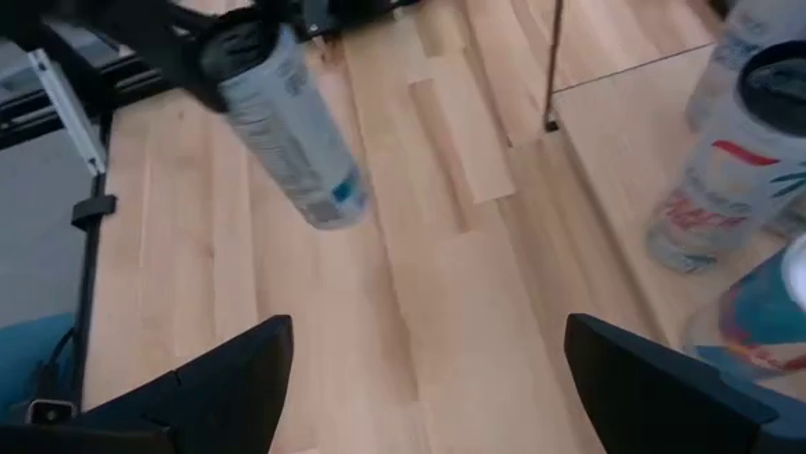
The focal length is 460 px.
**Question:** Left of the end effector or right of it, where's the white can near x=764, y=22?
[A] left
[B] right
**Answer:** B

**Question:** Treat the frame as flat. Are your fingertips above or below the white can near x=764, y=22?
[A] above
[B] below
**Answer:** B

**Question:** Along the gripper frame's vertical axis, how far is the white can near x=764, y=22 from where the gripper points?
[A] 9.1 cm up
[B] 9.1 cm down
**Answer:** A

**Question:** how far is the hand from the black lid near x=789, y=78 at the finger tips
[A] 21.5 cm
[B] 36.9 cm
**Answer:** A

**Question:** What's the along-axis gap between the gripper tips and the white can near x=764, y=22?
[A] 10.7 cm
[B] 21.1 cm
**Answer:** B

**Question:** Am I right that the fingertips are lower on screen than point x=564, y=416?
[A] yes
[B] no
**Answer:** B

